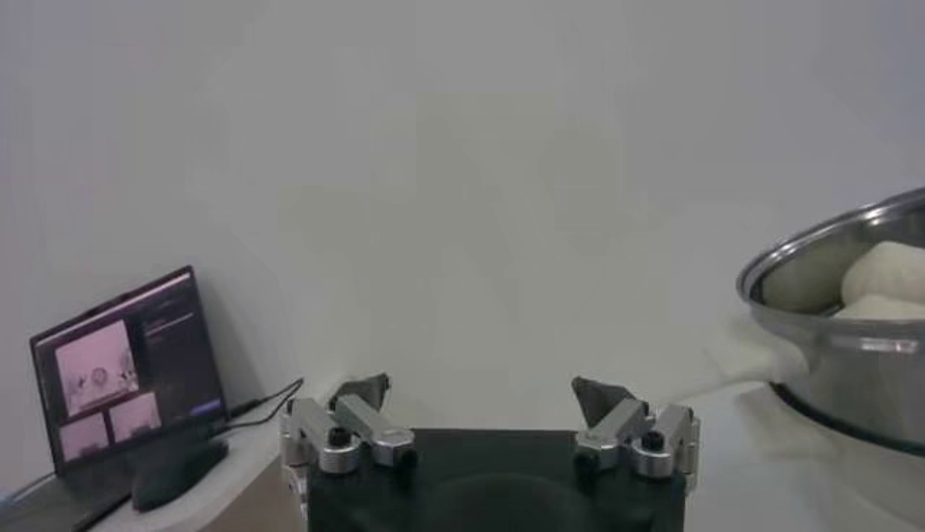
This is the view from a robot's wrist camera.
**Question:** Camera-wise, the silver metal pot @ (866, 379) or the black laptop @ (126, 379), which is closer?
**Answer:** The silver metal pot

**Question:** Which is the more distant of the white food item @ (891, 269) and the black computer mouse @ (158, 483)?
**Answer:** The black computer mouse

